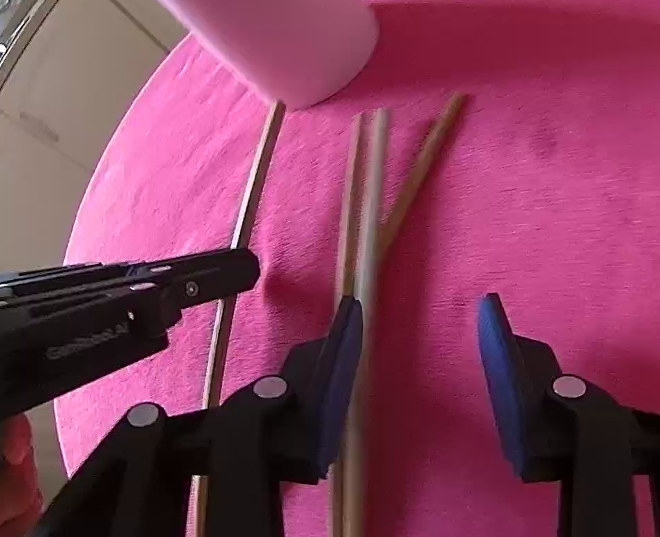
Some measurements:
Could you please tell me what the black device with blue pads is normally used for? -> Gripping and picking up objects
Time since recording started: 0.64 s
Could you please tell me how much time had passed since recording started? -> 0.64 s
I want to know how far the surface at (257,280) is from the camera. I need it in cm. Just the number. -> 18.5
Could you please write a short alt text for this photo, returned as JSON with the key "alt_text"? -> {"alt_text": "A black gripper with blue pads over thin wooden sticks on a bright pink cloth, with a pink container at the top."}
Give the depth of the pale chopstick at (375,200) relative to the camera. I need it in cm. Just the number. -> 17.3
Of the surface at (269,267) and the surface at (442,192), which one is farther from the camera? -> surface at (269,267)
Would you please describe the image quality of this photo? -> The photo is somewhat soft and grainy, but the main objects are still clear enough to make out.
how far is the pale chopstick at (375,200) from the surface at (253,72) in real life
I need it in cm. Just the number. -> 9.2
